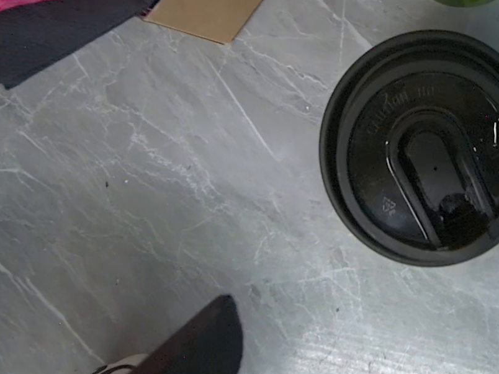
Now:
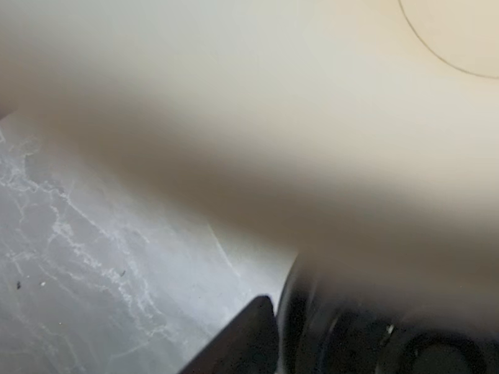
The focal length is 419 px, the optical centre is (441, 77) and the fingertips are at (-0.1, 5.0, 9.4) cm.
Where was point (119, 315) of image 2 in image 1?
[188, 199]
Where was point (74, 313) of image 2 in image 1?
[152, 201]
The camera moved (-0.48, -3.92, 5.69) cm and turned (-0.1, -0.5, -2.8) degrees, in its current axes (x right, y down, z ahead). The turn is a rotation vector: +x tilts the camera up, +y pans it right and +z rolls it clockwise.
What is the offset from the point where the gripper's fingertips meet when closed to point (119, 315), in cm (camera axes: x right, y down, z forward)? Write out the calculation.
In image 1: (188, 199)
Lens distortion: small
Without the rotation = (188, 199) rotated by (0.1, 0.5, 2.8) degrees = (187, 185)
Shift in y = 185 - 315 = -130 px
Pixels from centre = 185 - 77 = 108 px
Depth = (focal length × move down - pixels from centre × move ahead) / shift = (419 × (-3.92) - 108 × 5.69) / (-130) = (-1642.48 - 614.52) / (-130) = -2257 / (-130) = 17.4 cm
Right of the camera ≈ -13.4 cm
Down from the camera ≈ 9.3 cm
From the fingertips = (right, down, depth) - fingertips = (-13.4, 9.3, 17.4) - (-0.1, 5.0, 9.4) = (-13.3, 4.3, 8.0) cm
Between the fingers? no
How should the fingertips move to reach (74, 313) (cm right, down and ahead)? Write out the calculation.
In image 1: (152, 201)
Lens distortion: small
Without the rotation = (152, 201) rotated by (0.1, 0.5, 2.8) degrees = (152, 185)
Shift in y = 185 - 313 = -128 px
Pixels from centre = 185 - 77 = 108 px
Depth = (focal length × move down - pixels from centre × move ahead) / shift = (419 × (-3.92) - 108 × 5.69) / (-128) = (-1642.48 - 614.52) / (-128) = -2257 / (-128) = 17.6 cm
Right of the camera ≈ -15.4 cm
Down from the camera ≈ 9.3 cm
From the fingertips = (right, down, depth) - fingertips = (-15.4, 9.3, 17.6) - (-0.1, 5.0, 9.4) = (-15.3, 4.3, 8.2) cm
Between the fingers? no
